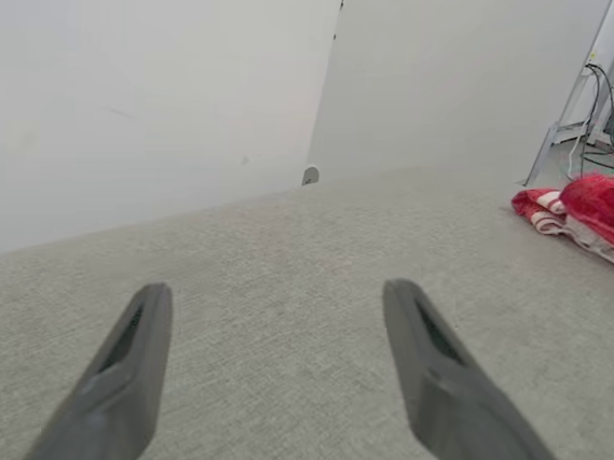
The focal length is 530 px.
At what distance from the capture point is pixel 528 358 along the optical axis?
0.229 metres

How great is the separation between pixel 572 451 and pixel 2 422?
189mm

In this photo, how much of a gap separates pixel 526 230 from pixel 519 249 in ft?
0.113

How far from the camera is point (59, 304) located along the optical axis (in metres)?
0.213

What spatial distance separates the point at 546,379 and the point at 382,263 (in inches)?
3.67

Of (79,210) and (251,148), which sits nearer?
(79,210)

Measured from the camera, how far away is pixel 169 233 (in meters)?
0.275

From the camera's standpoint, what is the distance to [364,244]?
0.293 m

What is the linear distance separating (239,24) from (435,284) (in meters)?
0.321

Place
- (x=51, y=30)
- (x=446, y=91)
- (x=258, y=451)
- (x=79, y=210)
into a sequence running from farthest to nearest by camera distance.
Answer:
(x=446, y=91), (x=79, y=210), (x=51, y=30), (x=258, y=451)

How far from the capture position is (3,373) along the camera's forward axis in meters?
0.177

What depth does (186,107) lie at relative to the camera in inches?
18.36

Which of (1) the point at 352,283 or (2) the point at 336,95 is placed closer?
(1) the point at 352,283

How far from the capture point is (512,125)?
3.834 feet

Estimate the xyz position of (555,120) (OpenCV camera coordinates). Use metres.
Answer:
(0.609, -0.273, 1.320)

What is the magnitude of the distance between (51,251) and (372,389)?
163mm

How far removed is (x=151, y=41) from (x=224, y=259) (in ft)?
0.789

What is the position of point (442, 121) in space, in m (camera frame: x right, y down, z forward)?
(0.240, -0.195, 0.947)

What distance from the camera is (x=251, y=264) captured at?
25.8cm

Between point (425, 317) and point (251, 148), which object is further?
point (251, 148)

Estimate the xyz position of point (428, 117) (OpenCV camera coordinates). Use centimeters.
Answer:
(20.7, -19.4, 91.0)

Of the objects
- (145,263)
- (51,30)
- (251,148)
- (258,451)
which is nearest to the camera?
(258,451)

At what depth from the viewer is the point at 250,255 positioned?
265mm
